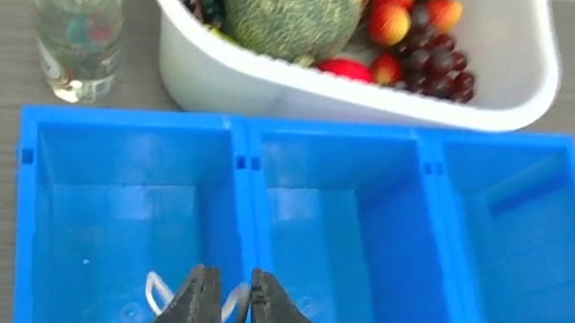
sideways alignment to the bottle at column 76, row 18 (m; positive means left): +0.113
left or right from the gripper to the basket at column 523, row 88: right
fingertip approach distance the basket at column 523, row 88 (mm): 292
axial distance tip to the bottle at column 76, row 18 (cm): 26.8
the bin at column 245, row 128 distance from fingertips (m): 0.253
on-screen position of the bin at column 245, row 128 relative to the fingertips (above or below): above
